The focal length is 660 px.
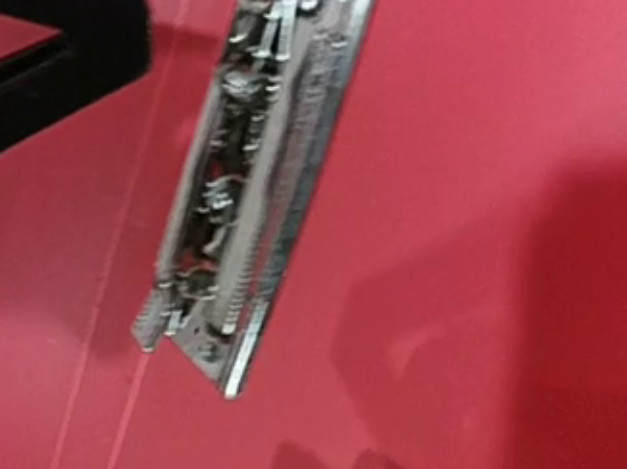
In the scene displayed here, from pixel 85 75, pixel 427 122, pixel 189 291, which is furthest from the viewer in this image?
pixel 189 291

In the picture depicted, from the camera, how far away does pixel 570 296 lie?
12.7 cm

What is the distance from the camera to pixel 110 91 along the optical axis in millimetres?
117

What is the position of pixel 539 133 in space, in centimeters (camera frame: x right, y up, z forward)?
(4.6, 2.0, 12.8)

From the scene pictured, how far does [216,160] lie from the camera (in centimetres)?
15.7

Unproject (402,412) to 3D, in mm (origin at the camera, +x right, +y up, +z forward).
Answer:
(21, -40, 145)

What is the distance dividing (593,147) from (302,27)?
6.9 cm

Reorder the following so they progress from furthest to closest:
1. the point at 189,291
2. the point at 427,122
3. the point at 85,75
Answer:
the point at 189,291
the point at 427,122
the point at 85,75

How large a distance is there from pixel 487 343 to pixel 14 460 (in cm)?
16.6

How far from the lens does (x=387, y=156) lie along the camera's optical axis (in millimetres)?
141

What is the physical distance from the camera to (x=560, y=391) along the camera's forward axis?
12.8 cm

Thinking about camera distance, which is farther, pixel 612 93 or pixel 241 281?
pixel 241 281

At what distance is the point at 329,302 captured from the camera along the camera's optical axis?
0.15 metres

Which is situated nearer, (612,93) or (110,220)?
(612,93)

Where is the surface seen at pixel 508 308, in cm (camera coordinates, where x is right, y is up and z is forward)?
(4.1, -1.6, 13.3)

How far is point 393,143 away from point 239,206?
0.131 feet

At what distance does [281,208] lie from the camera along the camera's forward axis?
15.1cm

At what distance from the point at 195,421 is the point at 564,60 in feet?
0.41

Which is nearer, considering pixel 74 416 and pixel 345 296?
pixel 345 296

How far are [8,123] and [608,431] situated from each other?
0.13 meters

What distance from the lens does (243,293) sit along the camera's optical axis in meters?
0.16

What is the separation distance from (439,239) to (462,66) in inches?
1.44

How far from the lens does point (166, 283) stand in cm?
16.7
